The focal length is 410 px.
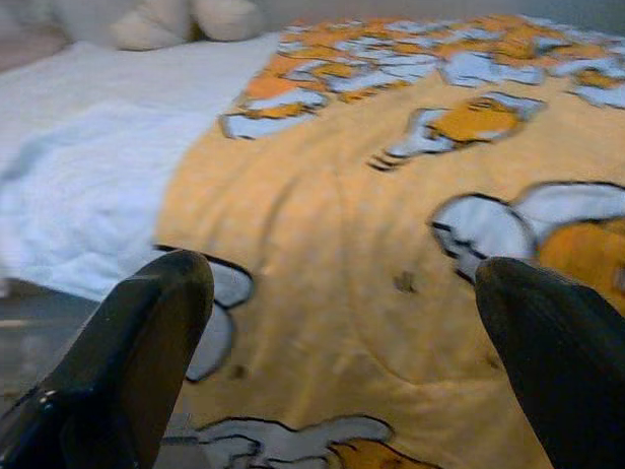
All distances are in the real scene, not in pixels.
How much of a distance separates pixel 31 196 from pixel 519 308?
566 mm

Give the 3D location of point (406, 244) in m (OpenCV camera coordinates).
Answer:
(0.089, 0.010, 0.392)

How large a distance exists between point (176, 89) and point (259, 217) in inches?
21.63

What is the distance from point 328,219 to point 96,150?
381 mm

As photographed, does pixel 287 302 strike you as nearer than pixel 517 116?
Yes

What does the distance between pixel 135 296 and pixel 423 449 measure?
46.4 cm

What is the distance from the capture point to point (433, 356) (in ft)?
1.341

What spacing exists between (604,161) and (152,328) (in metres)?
0.499

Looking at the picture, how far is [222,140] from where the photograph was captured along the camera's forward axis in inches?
21.20

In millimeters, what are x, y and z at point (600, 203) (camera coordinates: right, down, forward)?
(274, -29, 393)

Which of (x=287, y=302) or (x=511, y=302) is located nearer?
(x=511, y=302)

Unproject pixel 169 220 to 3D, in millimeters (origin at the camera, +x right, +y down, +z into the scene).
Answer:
(-151, -14, 436)

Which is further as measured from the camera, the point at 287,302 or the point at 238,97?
the point at 238,97

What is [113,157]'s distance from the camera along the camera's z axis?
0.555m

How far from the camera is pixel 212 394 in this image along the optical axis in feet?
1.511

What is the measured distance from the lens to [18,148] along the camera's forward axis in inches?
23.07

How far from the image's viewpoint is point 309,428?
1.557 ft

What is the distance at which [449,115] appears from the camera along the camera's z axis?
1.780ft

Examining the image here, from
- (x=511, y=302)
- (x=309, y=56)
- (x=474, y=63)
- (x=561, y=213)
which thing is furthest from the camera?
(x=309, y=56)

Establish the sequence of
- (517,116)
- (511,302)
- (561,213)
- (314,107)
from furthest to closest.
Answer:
(314,107)
(517,116)
(561,213)
(511,302)

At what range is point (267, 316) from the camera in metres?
0.408

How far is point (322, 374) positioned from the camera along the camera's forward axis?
426 millimetres

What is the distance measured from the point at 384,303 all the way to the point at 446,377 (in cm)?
9.7
